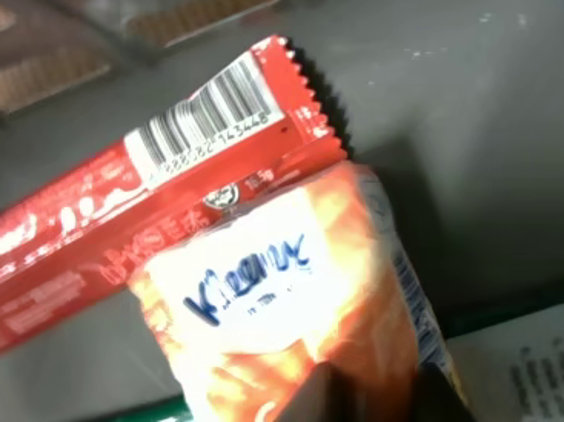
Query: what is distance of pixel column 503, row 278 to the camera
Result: around 10.0 centimeters
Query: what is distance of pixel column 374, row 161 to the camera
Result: around 10.6 centimeters
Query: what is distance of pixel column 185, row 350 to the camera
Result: around 9.8 centimeters
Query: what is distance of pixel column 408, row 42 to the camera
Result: around 10.2 centimeters
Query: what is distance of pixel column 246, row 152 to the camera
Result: around 10.6 centimeters
